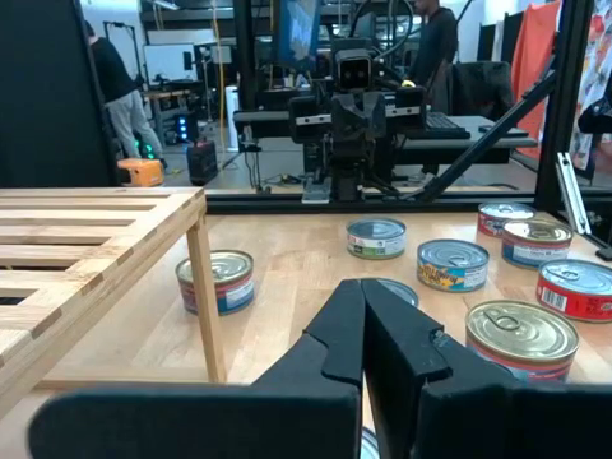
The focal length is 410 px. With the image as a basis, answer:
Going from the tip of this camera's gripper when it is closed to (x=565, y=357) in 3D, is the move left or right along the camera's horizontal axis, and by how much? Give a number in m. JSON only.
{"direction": "right", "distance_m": 0.177}

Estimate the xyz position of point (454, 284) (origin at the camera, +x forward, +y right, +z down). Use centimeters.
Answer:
(46.8, 17.1, 6.4)

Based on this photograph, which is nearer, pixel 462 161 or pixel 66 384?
pixel 66 384

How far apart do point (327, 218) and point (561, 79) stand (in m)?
0.445

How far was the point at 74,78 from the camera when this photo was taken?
1.710 m

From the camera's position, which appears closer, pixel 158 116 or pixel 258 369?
pixel 258 369

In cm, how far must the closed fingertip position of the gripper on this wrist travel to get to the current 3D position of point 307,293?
37.7

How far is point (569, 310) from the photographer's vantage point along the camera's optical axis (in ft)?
1.332

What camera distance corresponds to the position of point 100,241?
20.4 cm

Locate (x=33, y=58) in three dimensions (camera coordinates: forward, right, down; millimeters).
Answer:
(1597, -1029, -649)

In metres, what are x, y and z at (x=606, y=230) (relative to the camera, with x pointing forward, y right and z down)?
(0.738, 0.558, 0.001)

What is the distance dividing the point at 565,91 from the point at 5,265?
0.766 metres

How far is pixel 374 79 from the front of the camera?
0.587m

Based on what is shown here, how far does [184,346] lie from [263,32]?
42.56 inches

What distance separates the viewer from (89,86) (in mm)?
1761

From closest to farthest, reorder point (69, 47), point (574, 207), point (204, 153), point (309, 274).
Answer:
point (309, 274)
point (574, 207)
point (69, 47)
point (204, 153)

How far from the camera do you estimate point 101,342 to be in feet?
1.335

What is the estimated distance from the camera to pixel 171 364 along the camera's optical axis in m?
0.374

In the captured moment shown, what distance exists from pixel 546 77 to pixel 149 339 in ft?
2.330

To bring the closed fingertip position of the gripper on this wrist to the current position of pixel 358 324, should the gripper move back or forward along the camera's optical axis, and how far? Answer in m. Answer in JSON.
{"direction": "back", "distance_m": 0.031}

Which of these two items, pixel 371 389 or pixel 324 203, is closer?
pixel 371 389

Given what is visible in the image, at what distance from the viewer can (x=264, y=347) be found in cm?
39.1

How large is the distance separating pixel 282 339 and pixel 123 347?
0.152 meters

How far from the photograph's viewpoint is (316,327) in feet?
0.253

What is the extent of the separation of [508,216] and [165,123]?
454.2 centimetres

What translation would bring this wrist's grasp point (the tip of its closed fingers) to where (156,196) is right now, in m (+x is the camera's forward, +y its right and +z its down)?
(0.164, -0.112, -0.041)

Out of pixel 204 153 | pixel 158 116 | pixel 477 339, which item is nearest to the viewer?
pixel 477 339
